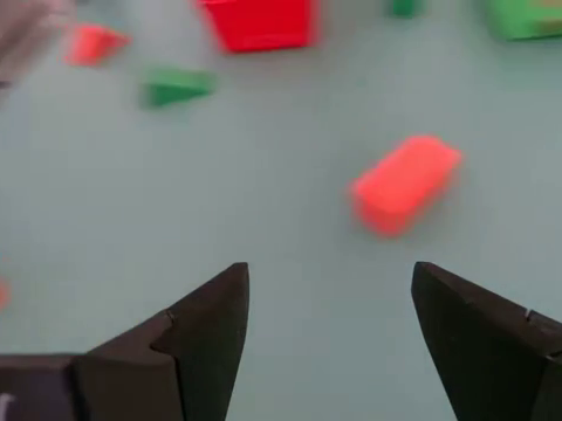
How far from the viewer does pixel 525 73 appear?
0.299 metres

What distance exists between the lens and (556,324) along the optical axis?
67 mm

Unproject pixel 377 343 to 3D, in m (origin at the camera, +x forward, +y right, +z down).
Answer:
(0.192, 0.049, 0.068)

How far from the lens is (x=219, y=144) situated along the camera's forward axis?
0.964ft

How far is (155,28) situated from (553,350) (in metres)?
0.454

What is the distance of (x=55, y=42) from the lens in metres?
0.424

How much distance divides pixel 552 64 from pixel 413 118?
131 millimetres

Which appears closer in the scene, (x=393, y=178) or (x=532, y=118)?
(x=393, y=178)

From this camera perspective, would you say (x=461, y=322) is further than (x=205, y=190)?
No

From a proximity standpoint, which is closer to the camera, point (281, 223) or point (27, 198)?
point (281, 223)

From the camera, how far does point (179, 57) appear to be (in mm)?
373

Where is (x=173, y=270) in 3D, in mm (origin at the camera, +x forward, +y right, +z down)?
(233, -65, 37)

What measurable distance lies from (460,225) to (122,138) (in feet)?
0.859

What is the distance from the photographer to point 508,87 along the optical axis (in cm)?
29.1

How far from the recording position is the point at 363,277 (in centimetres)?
21.5

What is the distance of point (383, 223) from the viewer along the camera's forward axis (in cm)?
22.3

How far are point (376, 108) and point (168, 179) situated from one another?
0.551 ft

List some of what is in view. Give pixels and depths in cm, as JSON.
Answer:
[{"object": "red block", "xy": [404, 185], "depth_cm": 21.8}]
